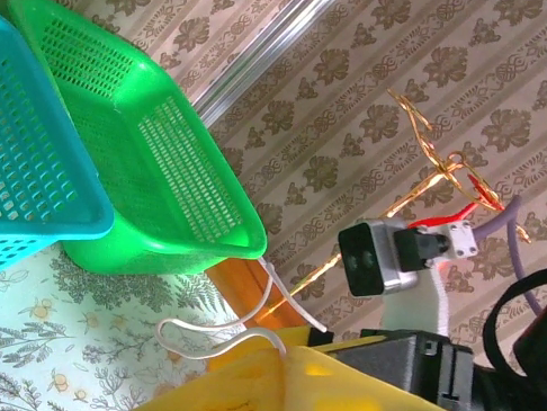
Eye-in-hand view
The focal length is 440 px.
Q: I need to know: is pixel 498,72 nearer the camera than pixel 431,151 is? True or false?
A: false
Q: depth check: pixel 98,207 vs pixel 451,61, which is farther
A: pixel 451,61
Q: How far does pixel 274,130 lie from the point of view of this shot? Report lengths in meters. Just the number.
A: 0.838
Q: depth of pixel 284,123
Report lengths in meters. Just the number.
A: 0.829
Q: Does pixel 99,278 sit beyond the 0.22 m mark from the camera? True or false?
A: true
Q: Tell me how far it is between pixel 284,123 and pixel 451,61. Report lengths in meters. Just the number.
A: 0.305
